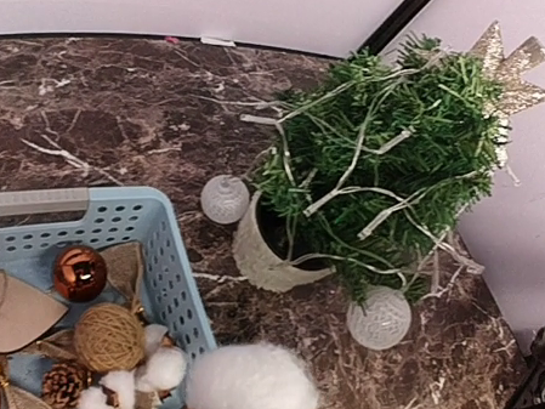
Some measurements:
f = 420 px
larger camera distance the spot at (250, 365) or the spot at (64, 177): The spot at (64, 177)
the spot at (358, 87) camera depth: 25.7 cm
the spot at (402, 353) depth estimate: 47.6 cm
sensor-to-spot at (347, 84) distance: 27.0 cm
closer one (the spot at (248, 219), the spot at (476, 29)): The spot at (248, 219)
